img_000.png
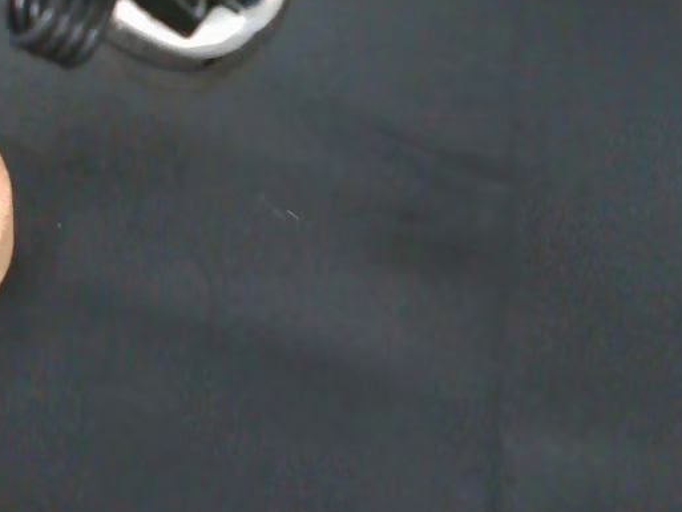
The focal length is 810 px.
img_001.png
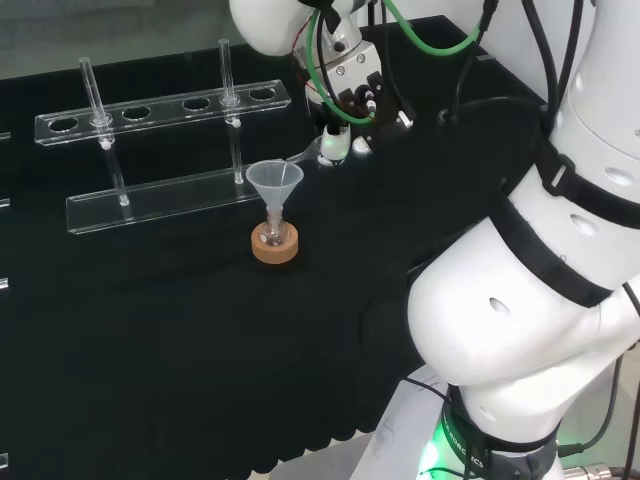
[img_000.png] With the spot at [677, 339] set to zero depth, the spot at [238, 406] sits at -8.2 cm.
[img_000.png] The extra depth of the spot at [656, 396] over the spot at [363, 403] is 4.7 cm.
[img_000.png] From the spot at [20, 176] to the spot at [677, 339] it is 28.7 cm.
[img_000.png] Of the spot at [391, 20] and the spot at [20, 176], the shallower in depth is the spot at [20, 176].
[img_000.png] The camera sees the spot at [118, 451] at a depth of 26.8 cm.
